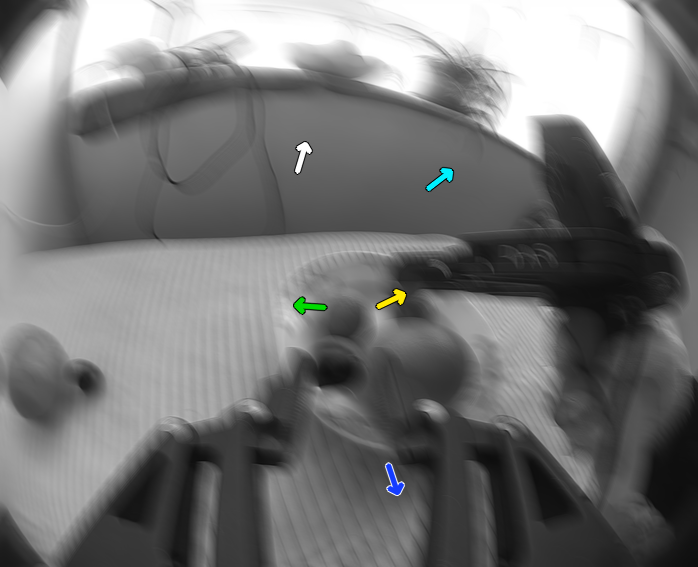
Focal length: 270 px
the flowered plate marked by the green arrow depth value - 198mm
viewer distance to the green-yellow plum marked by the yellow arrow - 180mm
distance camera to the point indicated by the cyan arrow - 508mm
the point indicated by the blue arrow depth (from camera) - 131mm
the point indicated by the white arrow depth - 395mm
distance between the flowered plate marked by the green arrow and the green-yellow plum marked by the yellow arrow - 78mm
